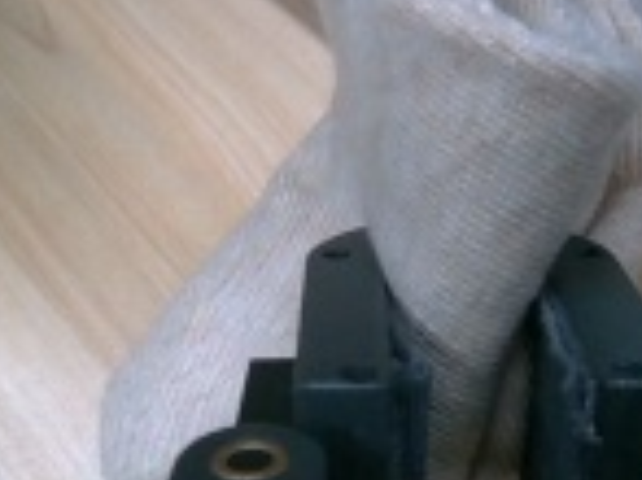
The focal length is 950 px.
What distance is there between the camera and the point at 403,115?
0.084 metres

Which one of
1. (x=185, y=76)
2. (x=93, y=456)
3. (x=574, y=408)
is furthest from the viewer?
(x=185, y=76)

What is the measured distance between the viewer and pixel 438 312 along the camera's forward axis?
0.086 meters

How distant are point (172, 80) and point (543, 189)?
0.182 m

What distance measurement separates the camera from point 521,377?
89mm

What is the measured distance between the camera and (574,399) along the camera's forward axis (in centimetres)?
7.4

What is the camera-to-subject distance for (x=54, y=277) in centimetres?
23.4

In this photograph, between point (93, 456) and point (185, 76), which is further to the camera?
point (185, 76)

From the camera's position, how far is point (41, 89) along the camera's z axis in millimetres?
258

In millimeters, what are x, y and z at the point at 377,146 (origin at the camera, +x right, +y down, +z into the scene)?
(5, -9, 88)

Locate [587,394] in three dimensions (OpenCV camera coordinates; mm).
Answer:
(20, 12, 71)

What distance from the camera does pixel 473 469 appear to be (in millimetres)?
92

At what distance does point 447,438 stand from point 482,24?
0.125 feet

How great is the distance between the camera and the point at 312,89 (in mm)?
237

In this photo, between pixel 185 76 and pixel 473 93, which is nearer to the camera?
pixel 473 93

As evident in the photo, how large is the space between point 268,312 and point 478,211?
1.06 inches

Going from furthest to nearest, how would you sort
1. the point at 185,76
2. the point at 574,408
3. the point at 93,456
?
1. the point at 185,76
2. the point at 93,456
3. the point at 574,408

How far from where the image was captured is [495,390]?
89 millimetres

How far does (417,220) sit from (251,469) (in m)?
0.030

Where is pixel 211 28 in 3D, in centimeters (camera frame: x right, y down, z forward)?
(-2.8, -5.6, 25.2)

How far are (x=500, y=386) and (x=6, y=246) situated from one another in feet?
0.590

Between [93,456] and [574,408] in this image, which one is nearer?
[574,408]
